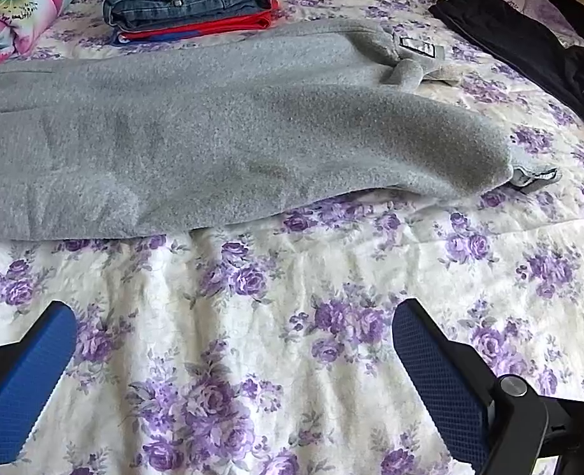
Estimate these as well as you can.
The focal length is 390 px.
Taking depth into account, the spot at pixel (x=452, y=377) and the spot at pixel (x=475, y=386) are 0.007 meters apart.
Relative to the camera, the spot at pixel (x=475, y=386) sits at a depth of 0.076 meters.
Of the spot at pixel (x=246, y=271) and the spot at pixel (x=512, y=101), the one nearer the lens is the spot at pixel (x=246, y=271).
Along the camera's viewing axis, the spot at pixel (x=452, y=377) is 0.083 meters out.
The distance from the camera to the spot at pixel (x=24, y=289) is 0.217 meters.
